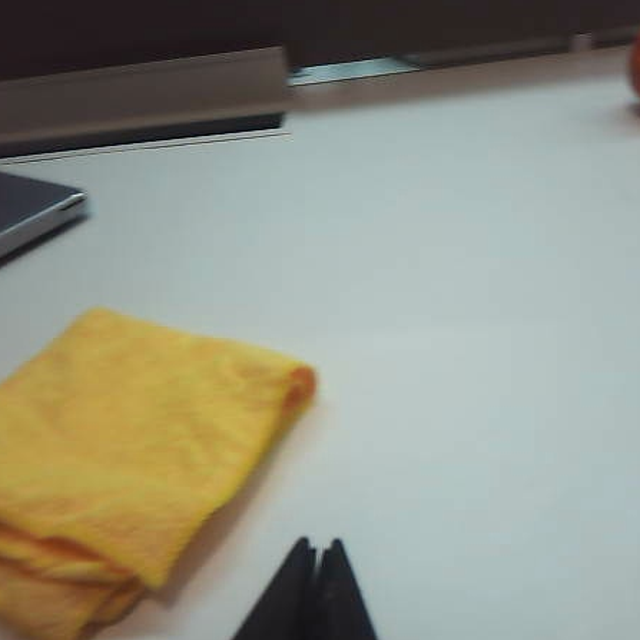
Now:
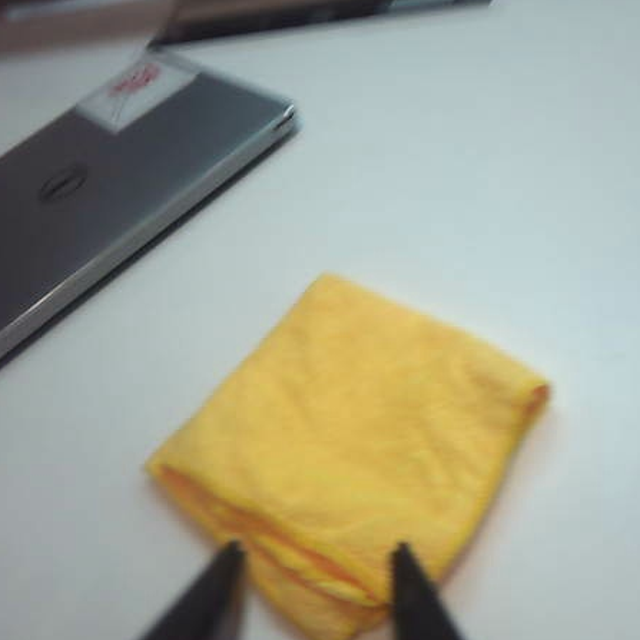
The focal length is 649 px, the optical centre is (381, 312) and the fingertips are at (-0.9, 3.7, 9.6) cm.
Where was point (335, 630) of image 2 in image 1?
[67, 619]
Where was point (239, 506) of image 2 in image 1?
out of view
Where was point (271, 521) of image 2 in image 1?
out of view
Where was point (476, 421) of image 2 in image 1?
[241, 407]
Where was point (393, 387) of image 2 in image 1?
[159, 393]
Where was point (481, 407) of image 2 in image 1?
[246, 394]
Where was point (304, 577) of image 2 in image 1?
[33, 567]
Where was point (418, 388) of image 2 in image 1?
[186, 391]
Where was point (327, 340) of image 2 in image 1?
[91, 362]
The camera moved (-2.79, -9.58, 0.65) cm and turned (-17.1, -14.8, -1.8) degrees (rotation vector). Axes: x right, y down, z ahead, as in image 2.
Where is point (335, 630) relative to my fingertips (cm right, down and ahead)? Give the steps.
In image 1: (67, 619)
Lens distortion: small
Corrected for the turn = (67, 619) rotated by (17.1, 14.8, 1.8) degrees = (267, 385)
Disparity in y = 385 − 630 = -245 px
Pixels from centre = 385 − 312 = 73 px
Depth = (focal length × move down − pixels from centre × move ahead) ÷ disparity = (649 × (-9.58) − 73 × 0.65) ÷ (-245) = (-6217.42 − 47.45) ÷ (-245) = -6264.87 ÷ (-245) = 25.6 cm
Right of the camera = (x − centre x) × depth ÷ focal length = (335 − 381) × 25.6 ÷ 649 = -1.8 cm
Down from the camera = (y − centre y) × depth ÷ focal length = (630 − 312) × 25.6 ÷ 649 = 12.5 cm
From the fingertips = (right, down, depth) − fingertips = (-1.8, 12.5, 25.6) − (-0.9, 3.7, 9.6) = (-0.9, 8.8, 16.0) cm
Would the fingertips close on that exact spot? no
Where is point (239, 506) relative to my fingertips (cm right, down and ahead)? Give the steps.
In image 1: out of view, so can't triangulate
Estimated depth ≈ 28.6 cm
Right of the camera = (x − centre x) × depth ÷ focal length = (239 − 381) × 28.6 ÷ 649 = -6.3 cm
Down from the camera = (y − centre y) × depth ÷ focal length = (506 − 312) × 28.6 ÷ 649 = 8.5 cm
From the fingertips = (right, down, depth) − fingertips = (-6.3, 8.5, 28.6) − (-0.9, 3.7, 9.6) = (-5.4, 4.8, 19.0) cm
Would the fingertips close on that exact spot? no
